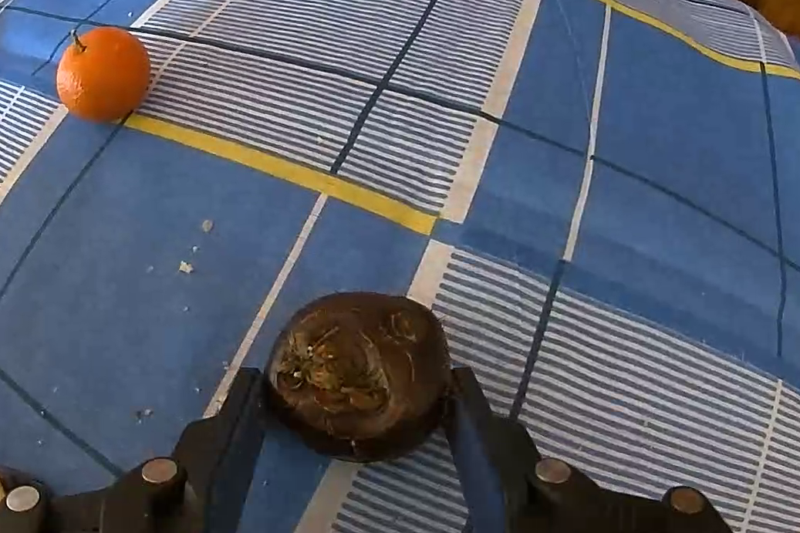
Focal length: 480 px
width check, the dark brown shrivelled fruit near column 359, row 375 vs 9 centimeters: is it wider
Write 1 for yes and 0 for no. 0
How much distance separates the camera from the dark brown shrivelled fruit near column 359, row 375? about 11 centimeters
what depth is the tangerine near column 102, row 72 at about 15 centimeters
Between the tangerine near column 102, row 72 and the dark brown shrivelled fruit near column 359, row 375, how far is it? about 14 centimeters
